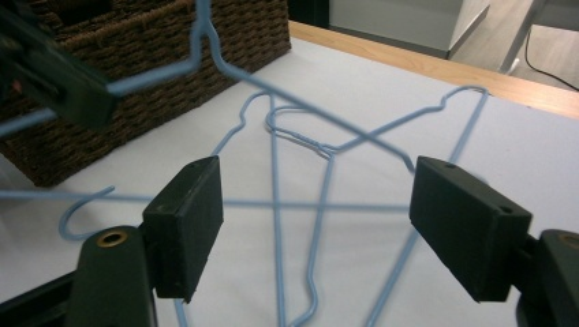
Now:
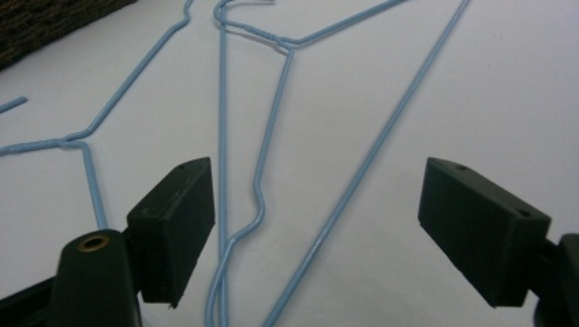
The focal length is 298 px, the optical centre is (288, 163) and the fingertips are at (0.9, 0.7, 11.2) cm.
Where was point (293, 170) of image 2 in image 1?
[339, 265]
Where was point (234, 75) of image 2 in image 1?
[284, 175]
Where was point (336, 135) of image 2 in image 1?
[374, 233]
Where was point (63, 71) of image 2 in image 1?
[142, 164]
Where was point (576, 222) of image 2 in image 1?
out of view
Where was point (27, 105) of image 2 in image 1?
[114, 193]
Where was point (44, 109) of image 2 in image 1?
[127, 197]
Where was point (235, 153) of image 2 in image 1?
[289, 246]
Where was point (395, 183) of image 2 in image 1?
[427, 281]
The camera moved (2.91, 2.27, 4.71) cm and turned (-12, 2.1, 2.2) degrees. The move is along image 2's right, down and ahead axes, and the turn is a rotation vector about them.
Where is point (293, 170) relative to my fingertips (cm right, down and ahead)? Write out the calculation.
Match in image 1: (339, 265)
Lens distortion: small
With the camera's turn undone = (339, 265) rotated by (12, -2.1, -2.2) degrees = (328, 197)
Shift in x = 328 - 293 = 35 px
Pixels from centre = 328 - 288 = 40 px
Depth = (focal length * move right - pixels from centre * move ahead) / shift = (298 * 2.91 - 40 * 4.71) / 35 = (867.18 - 188.4) / 35 = 678.78 / 35 = 19.4 cm
Right of the camera = (x - centre x) * depth / focal length = (293 - 288) * 19.4 / 298 = 0.3 cm
Down from the camera = (y - centre y) * depth / focal length = (170 - 163) * 19.4 / 298 = 0.5 cm
Offset = (right, down, depth) - fingertips = (0.3, 0.5, 19.4) - (0.9, 0.7, 11.2) = (-0.6, -0.2, 8.2) cm
Would the fingertips close on that exact spot? no
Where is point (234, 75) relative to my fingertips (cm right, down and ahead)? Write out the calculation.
Match in image 1: (284, 175)
Lens distortion: small
With the camera's turn undone = (284, 175) rotated by (12, -2.1, -2.2) degrees = (272, 112)
Shift in x = 272 - 234 = 38 px
Pixels from centre = 272 - 288 = -16 px
Depth = (focal length * move right - pixels from centre * move ahead) / shift = (298 * 2.91 - (-16) * 4.71) / 38 = (867.18 - (-75.36)) / 38 = 942.54 / 38 = 24.8 cm
Right of the camera = (x - centre x) * depth / focal length = (234 - 288) * 24.8 / 298 = -4.5 cm
Down from the camera = (y - centre y) * depth / focal length = (75 - 163) * 24.8 / 298 = -7.3 cm
Offset = (right, down, depth) - fingertips = (-4.5, -7.3, 24.8) - (0.9, 0.7, 11.2) = (-5.4, -8.0, 13.6) cm
Would the fingertips close on that exact spot? no
